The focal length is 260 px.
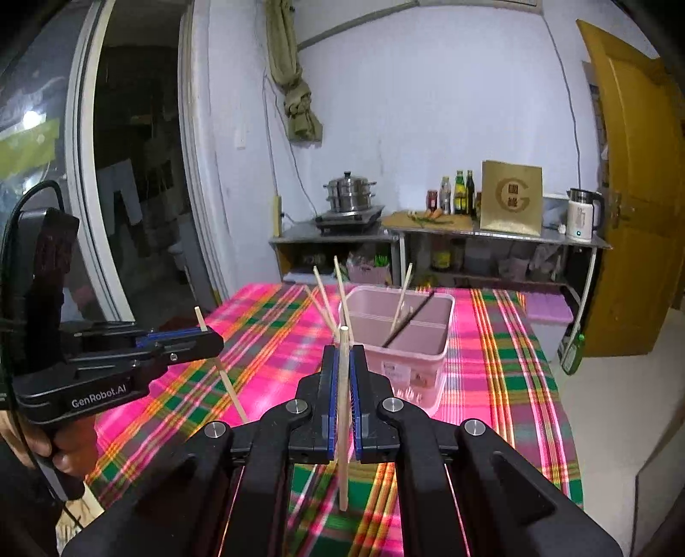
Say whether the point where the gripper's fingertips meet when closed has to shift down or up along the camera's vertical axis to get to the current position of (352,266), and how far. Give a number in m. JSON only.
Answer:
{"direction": "up", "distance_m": 0.145}

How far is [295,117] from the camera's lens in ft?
4.736

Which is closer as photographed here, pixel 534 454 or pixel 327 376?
pixel 327 376

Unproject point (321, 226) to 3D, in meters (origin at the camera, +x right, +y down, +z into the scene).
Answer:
(-0.101, -0.324, 1.365)

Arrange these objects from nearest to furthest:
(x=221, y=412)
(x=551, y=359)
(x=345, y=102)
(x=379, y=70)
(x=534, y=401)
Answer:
(x=534, y=401), (x=221, y=412), (x=551, y=359), (x=379, y=70), (x=345, y=102)

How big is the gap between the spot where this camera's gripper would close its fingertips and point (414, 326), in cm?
21.3

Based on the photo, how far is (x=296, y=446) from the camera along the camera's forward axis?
64mm

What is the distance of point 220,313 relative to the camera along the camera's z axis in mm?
669

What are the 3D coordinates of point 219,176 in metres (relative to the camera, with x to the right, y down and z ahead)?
(-0.588, -0.538, 1.098)

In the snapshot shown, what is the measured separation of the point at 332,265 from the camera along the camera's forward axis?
1529 millimetres

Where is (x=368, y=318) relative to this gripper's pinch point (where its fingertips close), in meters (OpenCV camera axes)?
(0.036, 0.004, 0.220)

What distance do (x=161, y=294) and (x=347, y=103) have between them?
2.801 metres

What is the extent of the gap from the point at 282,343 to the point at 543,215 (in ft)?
4.530

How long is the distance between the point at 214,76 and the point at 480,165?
151.9 centimetres

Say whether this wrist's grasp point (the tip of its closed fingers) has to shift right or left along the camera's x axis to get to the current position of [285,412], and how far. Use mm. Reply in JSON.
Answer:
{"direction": "left", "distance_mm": 18}

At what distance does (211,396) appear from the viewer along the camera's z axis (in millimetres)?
389

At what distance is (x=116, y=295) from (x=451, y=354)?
1.137 metres

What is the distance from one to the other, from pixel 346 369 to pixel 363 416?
1.23 inches

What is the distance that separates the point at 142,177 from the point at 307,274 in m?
2.294

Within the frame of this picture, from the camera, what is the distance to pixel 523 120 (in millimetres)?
1004

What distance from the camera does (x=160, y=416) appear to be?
33.9 cm

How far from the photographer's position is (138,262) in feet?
7.970

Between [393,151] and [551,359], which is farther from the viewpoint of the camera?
[393,151]

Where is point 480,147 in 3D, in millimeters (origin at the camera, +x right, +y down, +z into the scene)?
(804, -806, 1208)

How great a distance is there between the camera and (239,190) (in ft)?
3.977

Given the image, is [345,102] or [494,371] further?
[345,102]

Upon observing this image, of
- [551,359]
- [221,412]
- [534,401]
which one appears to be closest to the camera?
[534,401]
